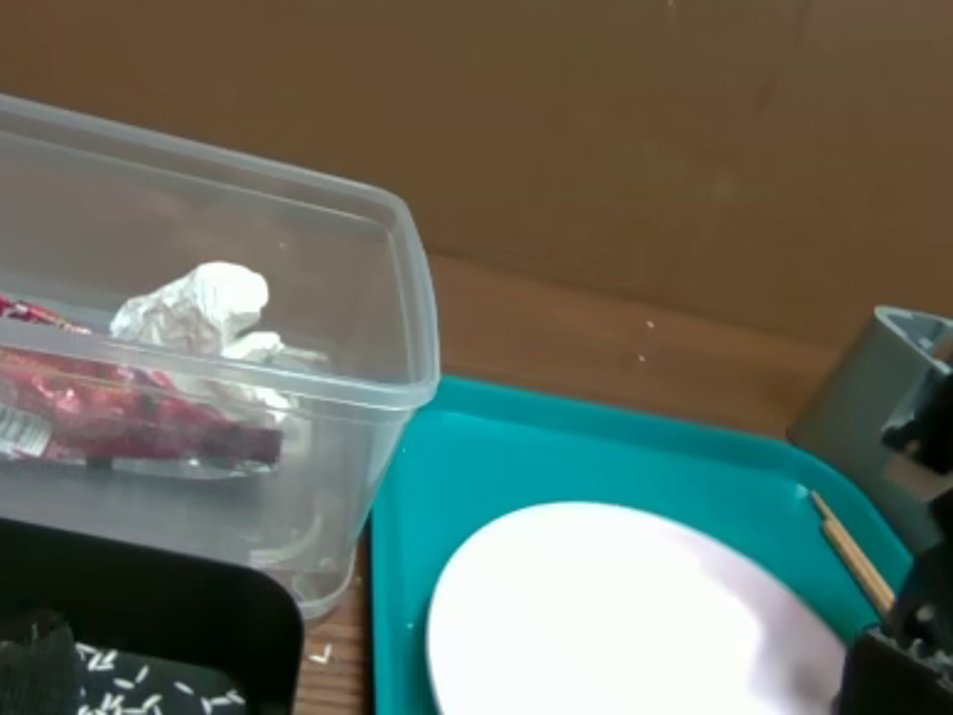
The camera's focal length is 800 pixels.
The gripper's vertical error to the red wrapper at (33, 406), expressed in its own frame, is 40 millimeters down.
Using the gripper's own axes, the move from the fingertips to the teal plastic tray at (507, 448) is 22 millimeters to the right, 153 millimeters down and 298 millimeters forward.
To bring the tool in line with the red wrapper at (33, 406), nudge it left.
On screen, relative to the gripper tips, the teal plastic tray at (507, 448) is higher.
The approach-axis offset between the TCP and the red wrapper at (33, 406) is 135 millimeters.
